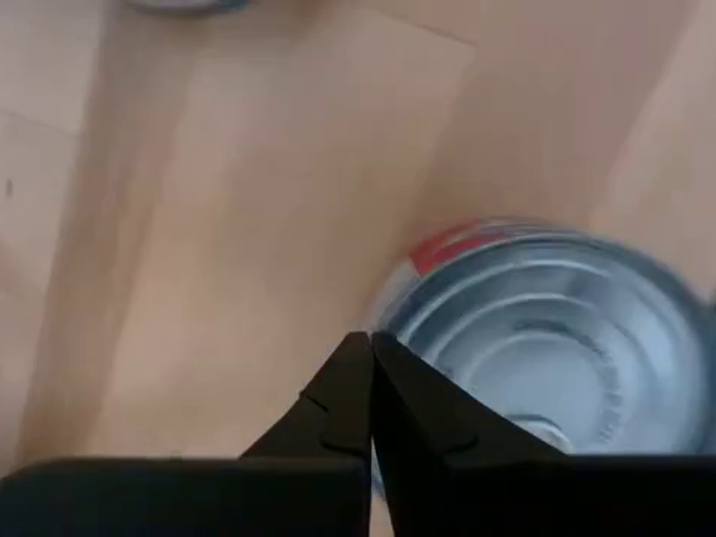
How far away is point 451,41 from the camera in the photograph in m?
0.123

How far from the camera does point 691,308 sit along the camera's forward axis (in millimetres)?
124

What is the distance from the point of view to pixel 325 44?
12.3cm

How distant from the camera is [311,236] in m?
0.135

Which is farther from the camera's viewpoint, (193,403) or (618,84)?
(193,403)

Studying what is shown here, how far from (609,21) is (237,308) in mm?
122

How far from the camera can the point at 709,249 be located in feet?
0.451

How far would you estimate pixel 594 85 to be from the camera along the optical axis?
0.126 metres

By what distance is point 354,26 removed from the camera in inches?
4.79

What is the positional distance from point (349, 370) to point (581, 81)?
9.7 cm

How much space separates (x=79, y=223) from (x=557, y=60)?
0.446ft

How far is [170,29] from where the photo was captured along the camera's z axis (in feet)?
0.396

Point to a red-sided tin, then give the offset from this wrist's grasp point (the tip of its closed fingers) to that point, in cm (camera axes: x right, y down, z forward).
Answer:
(434, 299), offset (1.7, -1.3, 0.3)

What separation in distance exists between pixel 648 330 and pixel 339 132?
0.090m

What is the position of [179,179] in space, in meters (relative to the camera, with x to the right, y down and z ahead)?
(-0.050, -0.025, 0.131)

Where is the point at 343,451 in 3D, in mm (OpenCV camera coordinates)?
(-2, 22, 57)

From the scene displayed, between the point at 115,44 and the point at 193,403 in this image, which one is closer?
the point at 115,44
